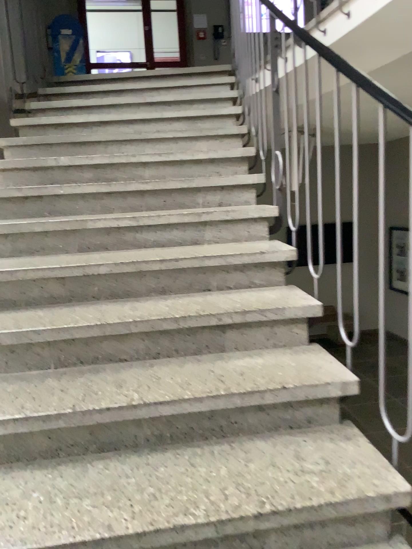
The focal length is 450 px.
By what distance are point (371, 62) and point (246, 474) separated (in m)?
2.75

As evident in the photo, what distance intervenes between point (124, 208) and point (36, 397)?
46.6 inches

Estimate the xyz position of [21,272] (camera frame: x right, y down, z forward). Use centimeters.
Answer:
(-73, 2, 181)

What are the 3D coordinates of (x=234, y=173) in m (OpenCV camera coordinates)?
(0.16, -0.52, 2.50)

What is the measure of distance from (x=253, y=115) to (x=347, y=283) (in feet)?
5.45

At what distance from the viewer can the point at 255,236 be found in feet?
7.05

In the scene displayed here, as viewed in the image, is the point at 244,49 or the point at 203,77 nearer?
the point at 244,49

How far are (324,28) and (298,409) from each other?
2.35 meters

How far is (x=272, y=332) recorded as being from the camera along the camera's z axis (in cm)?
164

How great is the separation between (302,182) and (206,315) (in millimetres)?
692

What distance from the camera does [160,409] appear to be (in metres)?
1.30

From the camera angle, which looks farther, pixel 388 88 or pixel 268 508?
pixel 388 88

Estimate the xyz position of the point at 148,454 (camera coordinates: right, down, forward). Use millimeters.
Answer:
(-165, 538, 1311)

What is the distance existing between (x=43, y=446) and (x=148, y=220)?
1.14 metres

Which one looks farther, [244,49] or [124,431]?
[244,49]

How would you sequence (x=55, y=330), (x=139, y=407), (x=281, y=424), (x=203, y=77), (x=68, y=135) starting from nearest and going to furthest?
1. (x=139, y=407)
2. (x=281, y=424)
3. (x=55, y=330)
4. (x=68, y=135)
5. (x=203, y=77)

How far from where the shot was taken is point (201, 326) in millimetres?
1596

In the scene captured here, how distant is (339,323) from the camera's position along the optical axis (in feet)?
4.98

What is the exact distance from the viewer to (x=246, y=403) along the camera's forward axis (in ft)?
4.37

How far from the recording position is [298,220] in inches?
74.0

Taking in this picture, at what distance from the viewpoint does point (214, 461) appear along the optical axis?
1.26 m

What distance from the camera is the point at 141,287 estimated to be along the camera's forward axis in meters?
1.85

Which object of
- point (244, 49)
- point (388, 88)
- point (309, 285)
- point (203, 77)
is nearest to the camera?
point (309, 285)
